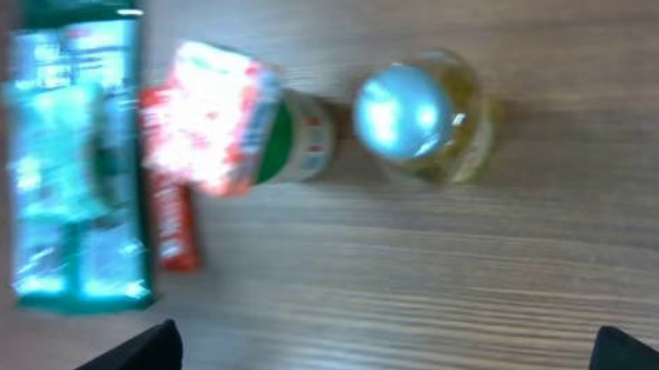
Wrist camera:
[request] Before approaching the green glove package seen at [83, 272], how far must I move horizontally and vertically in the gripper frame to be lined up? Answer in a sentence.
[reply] In gripper coordinates, pointing the fingers straight at the green glove package seen at [83, 272] calls for a shift of 10.6 inches left and 6.5 inches down.
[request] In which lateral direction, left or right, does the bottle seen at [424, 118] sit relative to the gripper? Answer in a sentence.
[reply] In the photo, the bottle seen at [424, 118] is found to the right of the gripper.
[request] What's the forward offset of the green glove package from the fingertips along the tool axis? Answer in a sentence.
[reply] The along-axis distance from the fingertips to the green glove package works out to 9.9 inches.
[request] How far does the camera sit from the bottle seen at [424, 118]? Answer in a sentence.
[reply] The bottle seen at [424, 118] appears at a camera distance of 5.8 inches.
